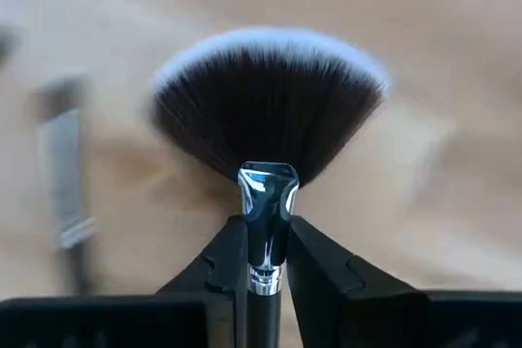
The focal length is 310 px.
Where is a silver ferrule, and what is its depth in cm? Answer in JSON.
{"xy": [267, 179], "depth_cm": 9.9}
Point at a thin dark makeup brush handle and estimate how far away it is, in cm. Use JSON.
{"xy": [263, 305], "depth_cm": 10.9}
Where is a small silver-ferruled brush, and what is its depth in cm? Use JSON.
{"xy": [61, 130], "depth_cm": 10.4}
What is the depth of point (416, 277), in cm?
12.9
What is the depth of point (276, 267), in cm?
10.5
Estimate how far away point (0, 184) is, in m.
0.106
